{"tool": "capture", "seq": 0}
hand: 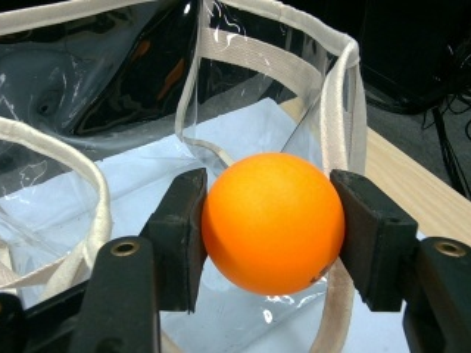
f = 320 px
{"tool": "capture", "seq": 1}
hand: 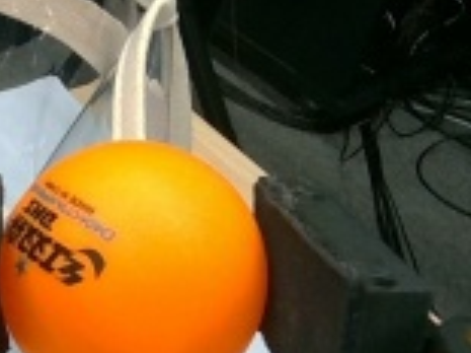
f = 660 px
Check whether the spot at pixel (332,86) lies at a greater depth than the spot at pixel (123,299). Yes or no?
Yes.

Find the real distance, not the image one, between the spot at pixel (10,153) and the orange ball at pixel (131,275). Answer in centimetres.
37.6

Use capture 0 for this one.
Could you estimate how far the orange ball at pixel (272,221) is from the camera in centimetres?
7.9

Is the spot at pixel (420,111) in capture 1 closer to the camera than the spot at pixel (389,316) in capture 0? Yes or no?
No.

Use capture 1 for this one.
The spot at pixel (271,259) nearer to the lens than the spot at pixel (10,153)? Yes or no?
Yes.

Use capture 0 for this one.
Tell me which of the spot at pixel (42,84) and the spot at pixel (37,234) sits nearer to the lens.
spot at pixel (42,84)

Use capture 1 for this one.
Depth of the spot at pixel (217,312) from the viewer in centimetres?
8.8

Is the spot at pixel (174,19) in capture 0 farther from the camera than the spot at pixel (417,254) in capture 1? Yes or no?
No.

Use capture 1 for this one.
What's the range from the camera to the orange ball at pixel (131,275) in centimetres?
8.4

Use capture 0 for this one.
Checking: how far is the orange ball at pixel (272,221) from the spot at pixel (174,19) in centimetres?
23.7

